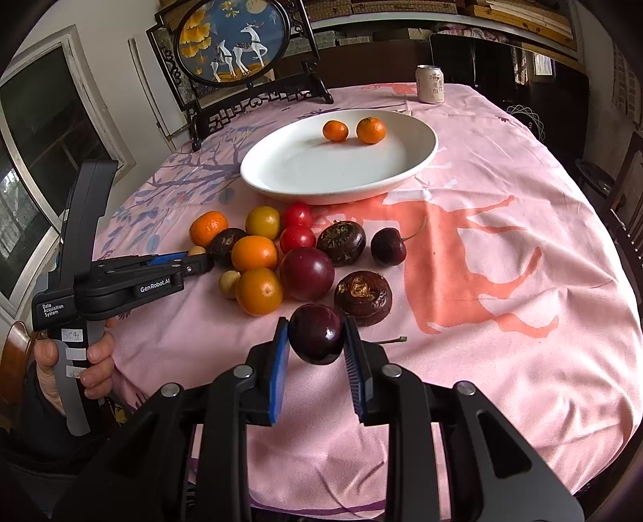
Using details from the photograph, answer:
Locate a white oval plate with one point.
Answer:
(402, 171)

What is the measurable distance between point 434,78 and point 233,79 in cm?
49.3

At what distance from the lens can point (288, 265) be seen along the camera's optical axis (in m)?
0.173

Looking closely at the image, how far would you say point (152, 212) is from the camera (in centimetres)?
37.1

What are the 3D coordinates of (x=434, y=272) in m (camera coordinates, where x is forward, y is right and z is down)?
(0.173, 0.087, 0.008)

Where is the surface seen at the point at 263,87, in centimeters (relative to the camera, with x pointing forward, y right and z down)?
(52.8, -14.7, -46.5)

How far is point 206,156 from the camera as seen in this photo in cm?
48.1

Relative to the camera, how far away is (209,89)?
1.247 metres

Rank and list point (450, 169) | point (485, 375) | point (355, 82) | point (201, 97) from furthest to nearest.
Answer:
point (201, 97) → point (355, 82) → point (450, 169) → point (485, 375)

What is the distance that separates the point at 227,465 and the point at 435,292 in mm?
164

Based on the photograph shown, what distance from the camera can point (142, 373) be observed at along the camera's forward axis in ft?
0.485

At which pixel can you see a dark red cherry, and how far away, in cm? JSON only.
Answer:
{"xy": [316, 339], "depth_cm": 10.9}

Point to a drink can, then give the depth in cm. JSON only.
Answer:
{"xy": [431, 84], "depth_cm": 38.8}

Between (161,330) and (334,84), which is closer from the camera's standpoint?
(161,330)

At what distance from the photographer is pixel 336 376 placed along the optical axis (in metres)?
0.130

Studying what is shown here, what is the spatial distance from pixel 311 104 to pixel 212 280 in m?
0.545

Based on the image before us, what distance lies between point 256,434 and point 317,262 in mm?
120

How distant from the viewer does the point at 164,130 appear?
1185 millimetres

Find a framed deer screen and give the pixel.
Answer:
(232, 52)

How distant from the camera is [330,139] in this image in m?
0.333

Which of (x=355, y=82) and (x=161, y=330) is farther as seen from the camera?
(x=355, y=82)
